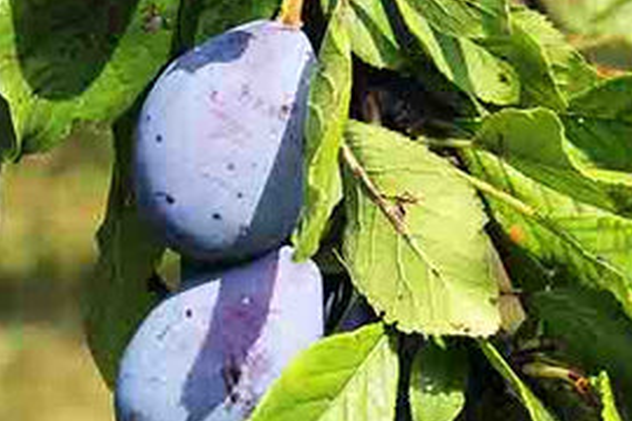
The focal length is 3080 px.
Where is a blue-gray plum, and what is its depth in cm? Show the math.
Position in the image: (228, 143)
Edge pixels: (195, 258), (260, 19)
Apparent size = sqrt((260 - 195)^2 + (258 - 19)^2) = 248 px
Physical size ≈ 4.7 cm
Distance = focal length * physical size / apparent size = 3080 * 4.7 / 248 = 58.4 cm
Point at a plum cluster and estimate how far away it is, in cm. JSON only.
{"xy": [237, 267], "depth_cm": 59.2}
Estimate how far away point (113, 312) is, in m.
0.653
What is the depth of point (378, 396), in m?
0.575
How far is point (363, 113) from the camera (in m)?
0.605
